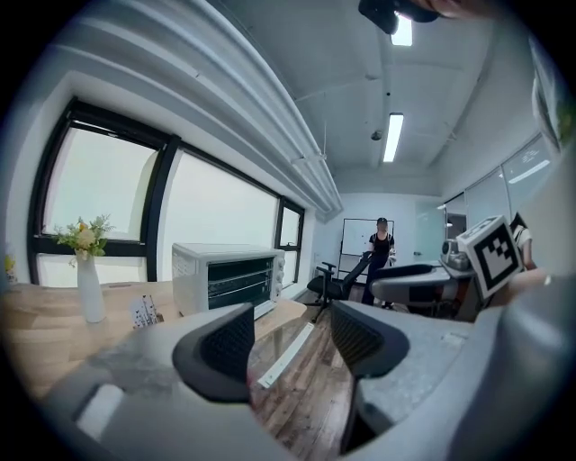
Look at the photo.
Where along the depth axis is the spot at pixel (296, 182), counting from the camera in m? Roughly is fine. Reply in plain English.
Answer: Maybe 2.0 m.
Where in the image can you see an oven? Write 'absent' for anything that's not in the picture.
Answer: (224, 274)
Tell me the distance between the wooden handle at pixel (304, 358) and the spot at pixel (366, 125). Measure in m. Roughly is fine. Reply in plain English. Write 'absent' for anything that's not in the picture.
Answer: absent
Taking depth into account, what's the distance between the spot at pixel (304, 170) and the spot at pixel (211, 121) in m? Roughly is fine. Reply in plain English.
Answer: Roughly 1.2 m.
